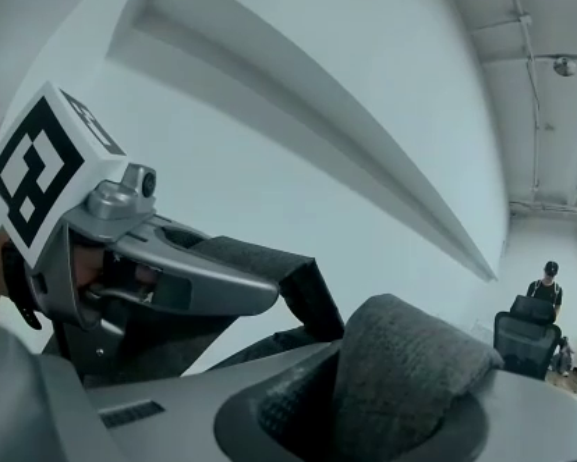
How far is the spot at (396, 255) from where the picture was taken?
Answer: 951 mm
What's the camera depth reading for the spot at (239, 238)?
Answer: 563 mm
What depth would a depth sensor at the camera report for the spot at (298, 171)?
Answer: 619 mm
